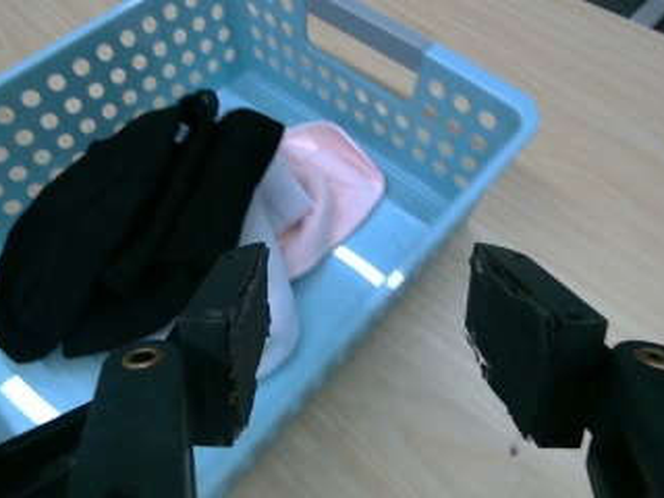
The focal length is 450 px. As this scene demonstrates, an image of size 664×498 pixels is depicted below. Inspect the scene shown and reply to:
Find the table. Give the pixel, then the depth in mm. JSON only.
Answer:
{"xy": [617, 239], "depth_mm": 261}

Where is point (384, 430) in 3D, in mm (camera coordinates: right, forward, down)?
(25, 215, 87)

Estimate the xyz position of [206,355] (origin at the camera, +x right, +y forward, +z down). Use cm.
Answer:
(-2.0, 7.2, 1.7)

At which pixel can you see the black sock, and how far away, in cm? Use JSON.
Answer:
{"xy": [106, 239], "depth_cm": 20.4}

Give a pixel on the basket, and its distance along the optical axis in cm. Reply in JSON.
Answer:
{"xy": [472, 115], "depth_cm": 21.9}

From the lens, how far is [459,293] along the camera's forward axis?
0.247 metres

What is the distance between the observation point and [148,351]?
6.9cm

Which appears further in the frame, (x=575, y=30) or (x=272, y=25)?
(x=575, y=30)

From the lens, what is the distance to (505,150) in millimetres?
186

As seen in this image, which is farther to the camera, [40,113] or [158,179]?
[40,113]

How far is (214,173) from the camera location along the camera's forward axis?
0.663 feet

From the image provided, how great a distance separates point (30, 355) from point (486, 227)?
25.1 cm

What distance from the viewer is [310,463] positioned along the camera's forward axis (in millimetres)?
208

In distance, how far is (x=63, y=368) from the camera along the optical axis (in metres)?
0.230

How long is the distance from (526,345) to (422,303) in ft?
0.553

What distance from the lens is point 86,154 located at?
255mm

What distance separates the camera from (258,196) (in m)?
0.222

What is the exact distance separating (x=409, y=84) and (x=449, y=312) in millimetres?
171

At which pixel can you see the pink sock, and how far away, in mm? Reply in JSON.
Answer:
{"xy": [337, 191], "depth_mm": 262}

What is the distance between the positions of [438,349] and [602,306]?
0.308 ft

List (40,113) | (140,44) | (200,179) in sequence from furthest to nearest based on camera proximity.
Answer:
(140,44)
(40,113)
(200,179)
